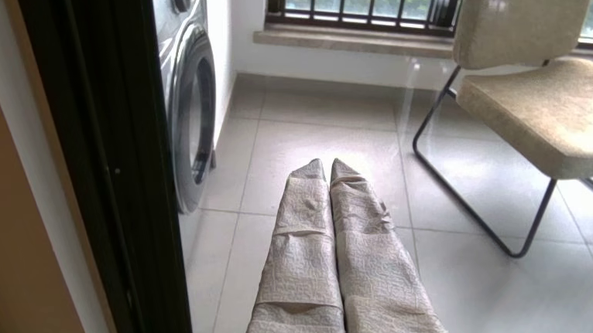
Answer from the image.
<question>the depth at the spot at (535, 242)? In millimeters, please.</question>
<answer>1642 millimeters from the camera.</answer>
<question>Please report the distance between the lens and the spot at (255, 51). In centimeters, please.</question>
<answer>It's about 216.3 centimeters away.</answer>
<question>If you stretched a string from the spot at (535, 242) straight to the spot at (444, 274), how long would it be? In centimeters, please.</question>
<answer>It comes to 35.1 centimeters.</answer>
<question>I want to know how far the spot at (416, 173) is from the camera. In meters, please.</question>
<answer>About 1.884 meters from the camera.</answer>
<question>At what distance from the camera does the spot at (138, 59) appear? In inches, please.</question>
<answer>Around 25.1 inches.</answer>
